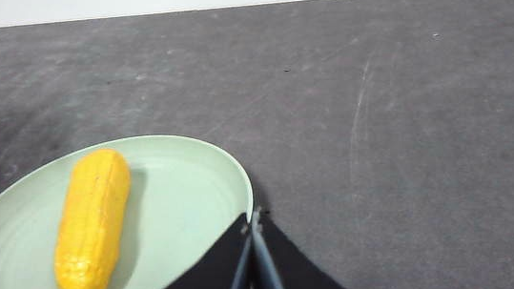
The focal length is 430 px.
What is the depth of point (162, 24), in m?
0.730
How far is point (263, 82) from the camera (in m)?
0.497
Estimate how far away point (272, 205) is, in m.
0.320
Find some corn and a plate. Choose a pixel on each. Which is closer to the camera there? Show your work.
Corn: at (87, 250), depth ≈ 25.4 cm
Plate: at (191, 189), depth ≈ 33.8 cm
Depths: 25.4 < 33.8
Closer: corn
